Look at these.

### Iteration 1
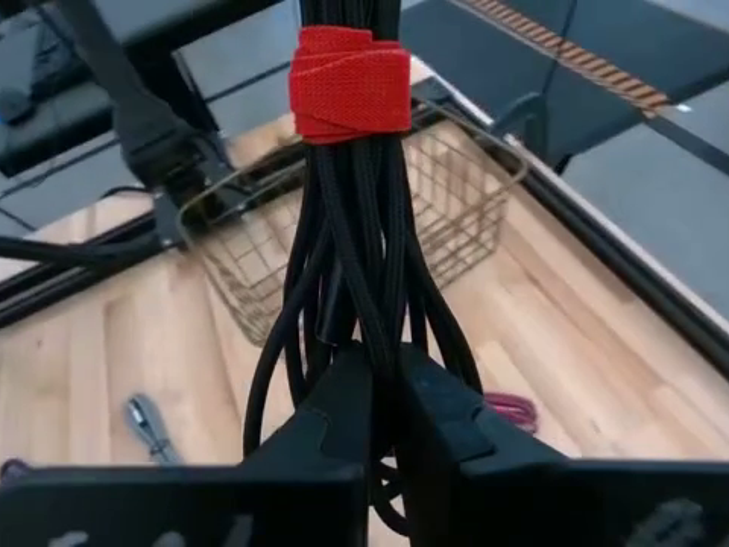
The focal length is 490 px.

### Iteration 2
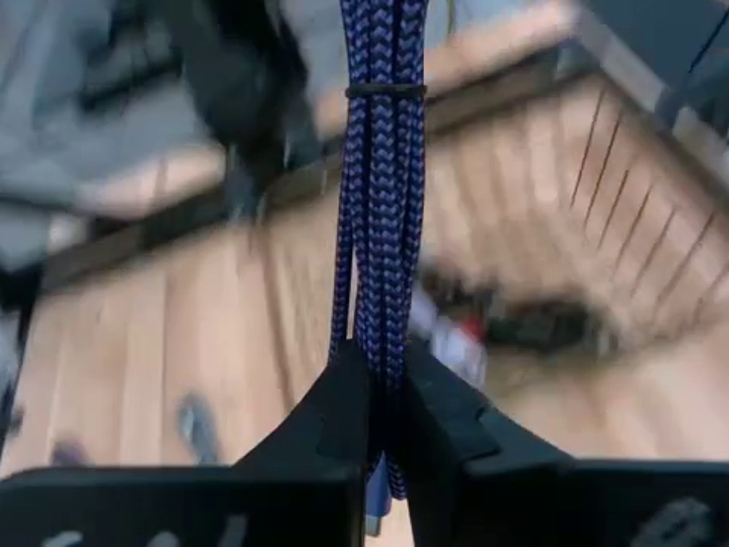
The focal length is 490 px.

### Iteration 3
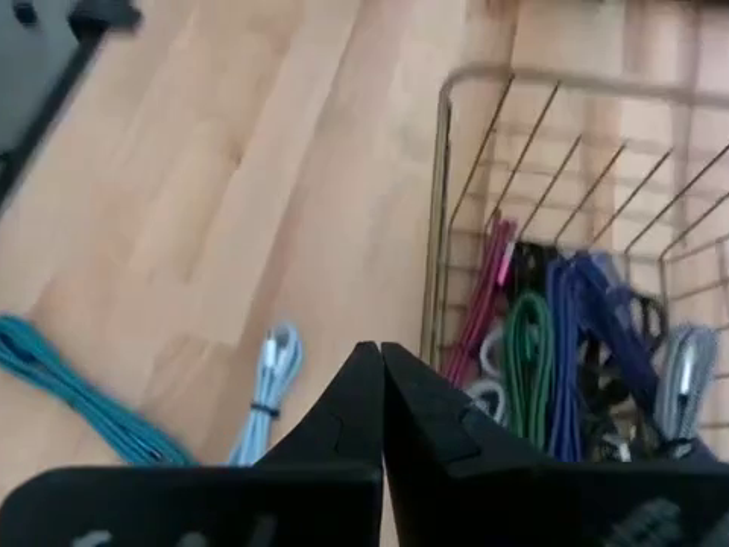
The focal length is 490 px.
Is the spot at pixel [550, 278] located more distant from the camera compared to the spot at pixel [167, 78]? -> no
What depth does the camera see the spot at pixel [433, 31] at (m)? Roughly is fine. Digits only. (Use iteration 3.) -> 0.43
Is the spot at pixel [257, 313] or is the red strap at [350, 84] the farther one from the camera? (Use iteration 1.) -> spot at pixel [257, 313]
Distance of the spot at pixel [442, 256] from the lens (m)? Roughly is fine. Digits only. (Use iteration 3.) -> 0.35
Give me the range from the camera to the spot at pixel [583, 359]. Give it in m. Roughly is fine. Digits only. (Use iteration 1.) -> 0.45
